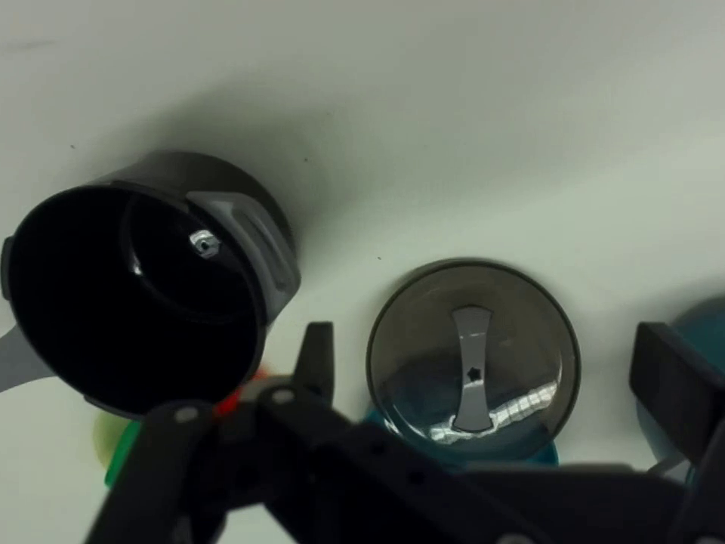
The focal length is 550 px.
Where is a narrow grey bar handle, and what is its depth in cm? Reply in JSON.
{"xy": [471, 318], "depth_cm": 29.6}
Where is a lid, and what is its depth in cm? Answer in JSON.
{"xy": [471, 357], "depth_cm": 29.7}
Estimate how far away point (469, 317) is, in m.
0.30
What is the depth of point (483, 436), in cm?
30.5
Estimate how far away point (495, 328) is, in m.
0.30
